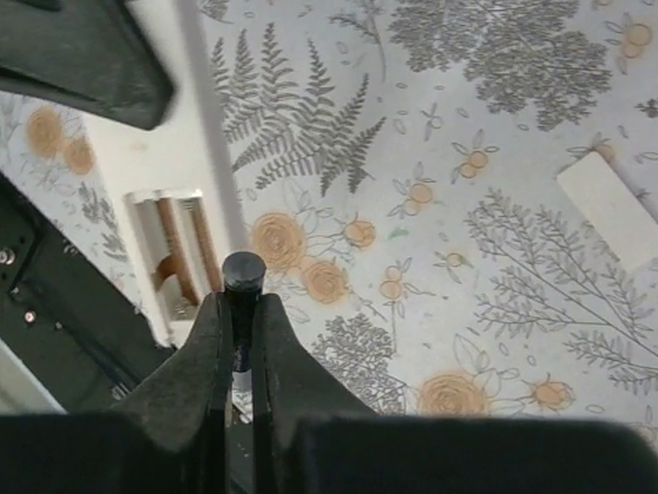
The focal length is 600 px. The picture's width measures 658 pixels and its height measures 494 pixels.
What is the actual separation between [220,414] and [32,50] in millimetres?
110

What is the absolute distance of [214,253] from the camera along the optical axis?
180mm

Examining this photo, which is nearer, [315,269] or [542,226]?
[542,226]

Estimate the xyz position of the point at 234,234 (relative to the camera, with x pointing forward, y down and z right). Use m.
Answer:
(0.179, -0.004, -0.029)

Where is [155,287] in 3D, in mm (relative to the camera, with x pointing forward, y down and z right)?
(186, 13, -56)

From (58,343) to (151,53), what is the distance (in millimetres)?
389

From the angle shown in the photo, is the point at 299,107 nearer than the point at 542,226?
No

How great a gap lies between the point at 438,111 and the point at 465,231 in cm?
7.0

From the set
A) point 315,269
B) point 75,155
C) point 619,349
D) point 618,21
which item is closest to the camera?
point 618,21

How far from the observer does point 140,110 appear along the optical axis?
0.15 meters

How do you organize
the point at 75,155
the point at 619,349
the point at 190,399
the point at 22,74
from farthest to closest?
1. the point at 75,155
2. the point at 619,349
3. the point at 22,74
4. the point at 190,399

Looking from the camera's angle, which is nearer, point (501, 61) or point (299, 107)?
point (501, 61)

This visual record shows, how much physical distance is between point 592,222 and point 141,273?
245mm

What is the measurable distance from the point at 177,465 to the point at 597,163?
32.4 centimetres

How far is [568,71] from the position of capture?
327 mm

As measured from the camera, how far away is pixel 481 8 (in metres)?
0.34

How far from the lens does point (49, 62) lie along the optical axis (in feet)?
0.45

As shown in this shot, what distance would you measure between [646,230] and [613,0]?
0.12m

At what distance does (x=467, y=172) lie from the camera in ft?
1.15

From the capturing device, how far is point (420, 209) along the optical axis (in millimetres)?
362

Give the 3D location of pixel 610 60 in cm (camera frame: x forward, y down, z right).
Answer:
(32.1, -9.5, 14.1)

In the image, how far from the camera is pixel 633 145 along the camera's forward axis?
1.061ft

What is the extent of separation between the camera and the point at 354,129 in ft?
1.20
